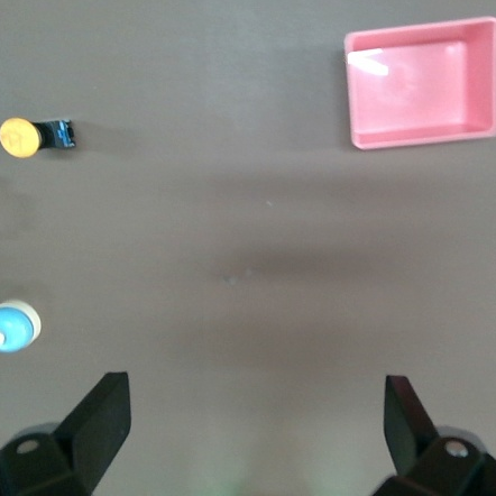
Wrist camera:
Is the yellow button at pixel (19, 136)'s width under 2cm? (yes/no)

no

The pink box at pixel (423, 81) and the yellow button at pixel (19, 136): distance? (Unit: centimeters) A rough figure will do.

43cm

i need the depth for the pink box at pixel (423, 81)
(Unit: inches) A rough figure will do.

19in

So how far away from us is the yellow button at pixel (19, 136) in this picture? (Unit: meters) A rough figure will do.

0.43m

